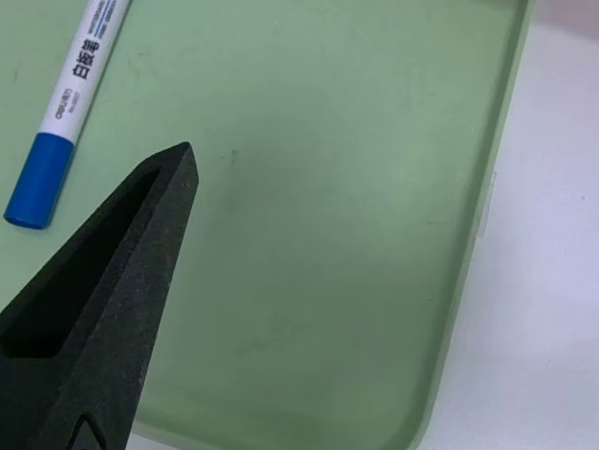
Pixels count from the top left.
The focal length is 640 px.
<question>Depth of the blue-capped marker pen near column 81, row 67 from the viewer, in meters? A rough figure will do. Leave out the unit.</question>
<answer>0.29</answer>
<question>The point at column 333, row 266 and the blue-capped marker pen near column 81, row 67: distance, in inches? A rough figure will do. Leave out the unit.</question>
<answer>6</answer>
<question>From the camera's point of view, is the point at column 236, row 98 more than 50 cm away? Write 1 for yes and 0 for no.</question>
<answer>0</answer>
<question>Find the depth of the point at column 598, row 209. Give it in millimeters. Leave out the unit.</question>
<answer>260</answer>
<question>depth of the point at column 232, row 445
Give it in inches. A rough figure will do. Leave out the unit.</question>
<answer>10</answer>
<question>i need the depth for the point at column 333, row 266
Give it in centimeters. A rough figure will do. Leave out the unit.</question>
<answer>27</answer>
